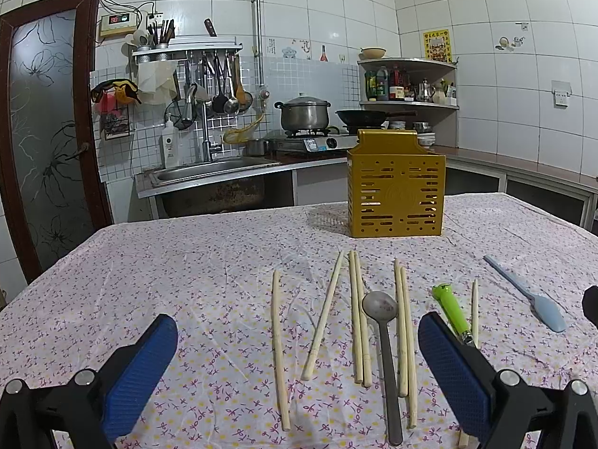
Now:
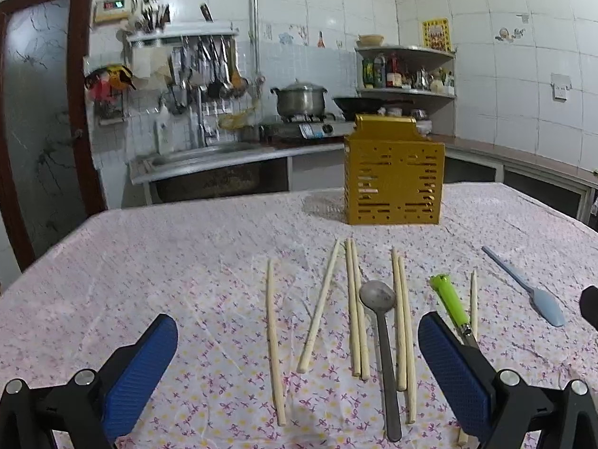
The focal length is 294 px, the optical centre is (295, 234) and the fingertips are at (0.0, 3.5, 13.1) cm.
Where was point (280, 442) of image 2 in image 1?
[284, 446]
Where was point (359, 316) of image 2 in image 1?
[362, 326]
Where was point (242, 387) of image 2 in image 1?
[248, 394]
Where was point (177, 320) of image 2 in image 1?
[183, 328]
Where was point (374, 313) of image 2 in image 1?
[377, 323]
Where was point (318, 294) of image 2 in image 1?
[322, 305]
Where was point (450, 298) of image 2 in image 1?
[452, 307]
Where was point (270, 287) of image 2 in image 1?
[275, 298]
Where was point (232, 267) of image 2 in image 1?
[238, 279]
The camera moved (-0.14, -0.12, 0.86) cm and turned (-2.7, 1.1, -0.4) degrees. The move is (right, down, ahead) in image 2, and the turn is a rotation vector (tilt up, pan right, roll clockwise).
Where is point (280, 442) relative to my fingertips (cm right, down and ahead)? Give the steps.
Same point in image 1: (284, 446)
Lens distortion: too large to triangulate
Depth ≈ 14.4 cm
Right of the camera ≈ -0.9 cm
Down from the camera ≈ 12.4 cm
From the fingertips = (right, down, depth) − fingertips = (-0.9, 12.4, 14.4) − (0.0, 3.5, 13.1) = (-0.9, 8.9, 1.3) cm
Between the fingers? no
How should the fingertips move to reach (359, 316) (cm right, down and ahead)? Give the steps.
Same point in image 1: (362, 326)
Lens distortion: small
Corrected for the turn = (362, 326) rotated by (2.7, -1.1, 0.4) degrees = (355, 311)
Shift in y = 311 − 316 = -5 px, too small to triangulate
Depth ≈ 24.8 cm
Right of the camera ≈ 5.7 cm
Down from the camera ≈ 7.2 cm
From the fingertips = (right, down, depth) − fingertips = (5.7, 7.2, 24.8) − (0.0, 3.5, 13.1) = (5.7, 3.7, 11.7) cm
Between the fingers? no
